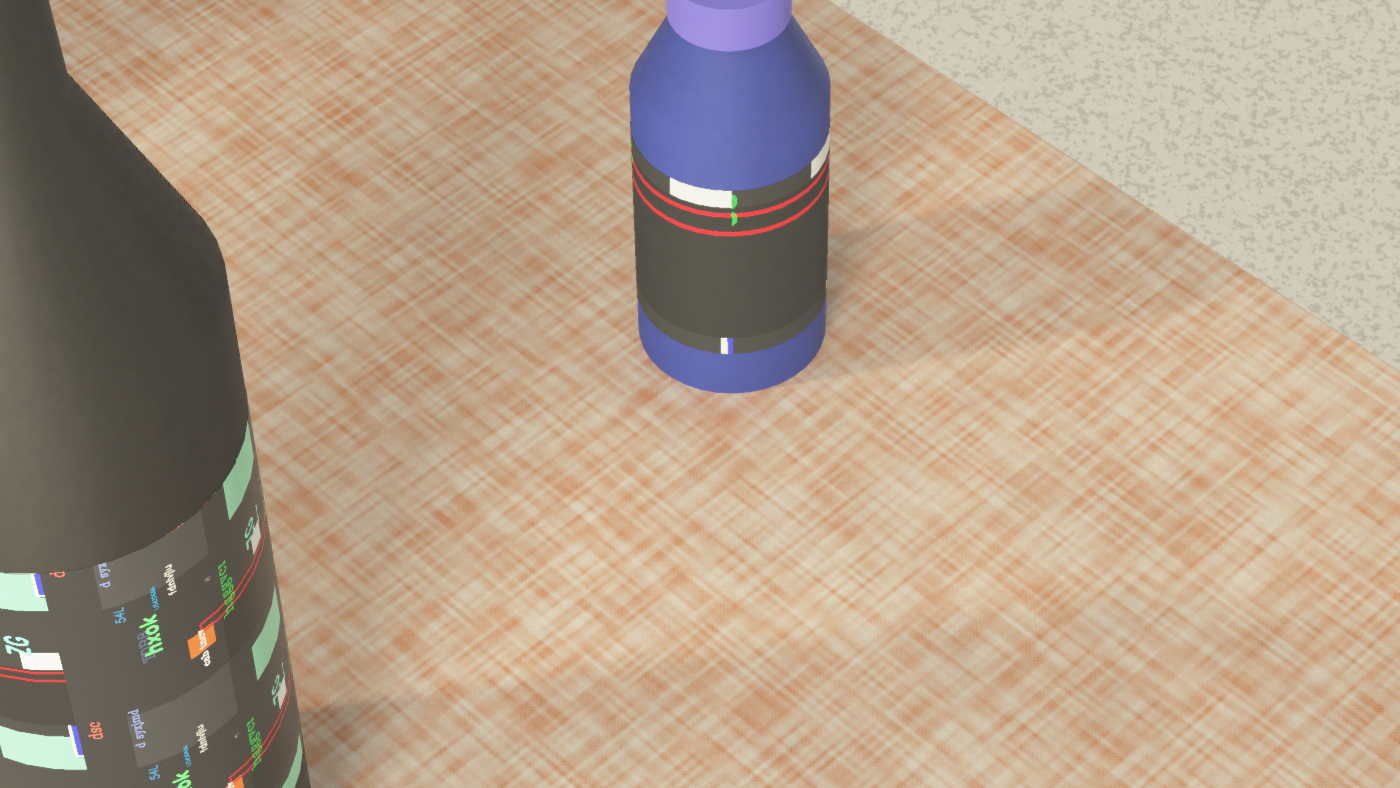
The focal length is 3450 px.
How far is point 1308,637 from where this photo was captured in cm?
83.2

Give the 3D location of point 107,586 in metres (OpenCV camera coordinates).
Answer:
(-0.114, 0.037, 0.662)

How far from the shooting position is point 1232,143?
222.2 cm

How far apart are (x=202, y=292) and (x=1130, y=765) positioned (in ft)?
0.896

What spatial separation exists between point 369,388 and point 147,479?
0.244 meters

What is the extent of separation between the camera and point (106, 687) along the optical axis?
68.4 centimetres

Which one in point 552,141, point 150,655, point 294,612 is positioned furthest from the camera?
point 552,141

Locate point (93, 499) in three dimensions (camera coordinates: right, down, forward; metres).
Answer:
(-0.113, 0.020, 0.644)

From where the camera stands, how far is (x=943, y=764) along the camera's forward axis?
80.8cm

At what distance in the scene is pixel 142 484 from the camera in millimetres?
648

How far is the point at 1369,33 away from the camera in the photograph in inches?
90.23

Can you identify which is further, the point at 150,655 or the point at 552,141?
the point at 552,141

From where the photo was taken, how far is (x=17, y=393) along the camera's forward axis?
62.5cm

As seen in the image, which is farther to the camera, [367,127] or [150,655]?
[367,127]

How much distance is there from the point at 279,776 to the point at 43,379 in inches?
5.89

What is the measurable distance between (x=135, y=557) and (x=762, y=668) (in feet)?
0.690

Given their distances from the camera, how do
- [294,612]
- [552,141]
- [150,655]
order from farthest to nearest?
[552,141]
[294,612]
[150,655]

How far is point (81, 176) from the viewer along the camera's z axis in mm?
618

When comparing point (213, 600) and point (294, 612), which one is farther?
point (294, 612)

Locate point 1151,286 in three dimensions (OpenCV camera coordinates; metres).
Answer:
(0.119, -0.028, 0.912)

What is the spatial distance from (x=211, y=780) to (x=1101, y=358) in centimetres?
28.5

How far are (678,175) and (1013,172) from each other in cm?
14.0

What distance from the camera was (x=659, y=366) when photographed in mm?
893
